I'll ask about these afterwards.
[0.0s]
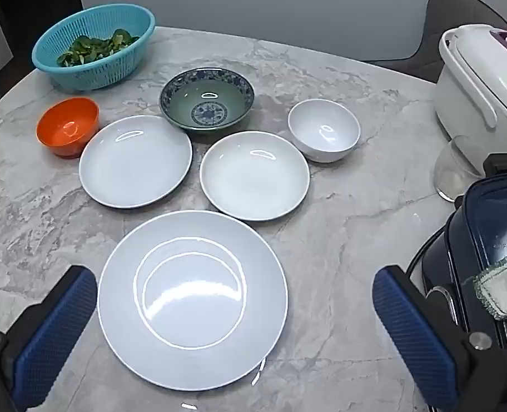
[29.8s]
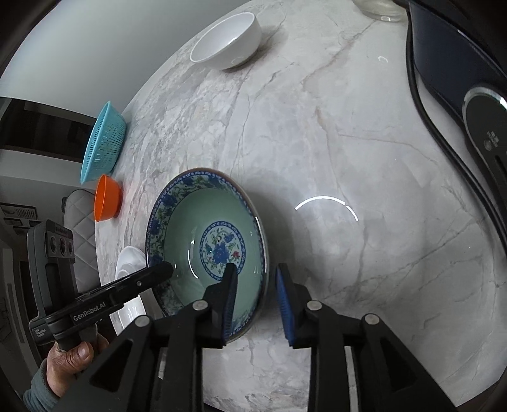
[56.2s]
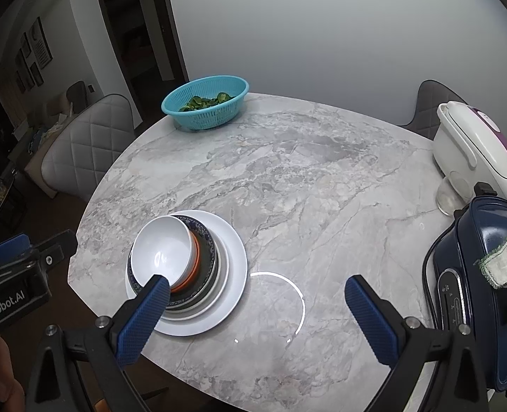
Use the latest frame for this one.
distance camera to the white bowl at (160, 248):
31cm.
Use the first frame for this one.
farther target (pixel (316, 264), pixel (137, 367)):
Pixel (316, 264).
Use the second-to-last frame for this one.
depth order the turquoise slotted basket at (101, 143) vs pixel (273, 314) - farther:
The turquoise slotted basket at (101, 143).
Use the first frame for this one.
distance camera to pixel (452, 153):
48cm.
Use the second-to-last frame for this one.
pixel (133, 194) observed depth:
33cm.
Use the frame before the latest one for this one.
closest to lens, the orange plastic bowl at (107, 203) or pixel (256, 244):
Pixel (256, 244).
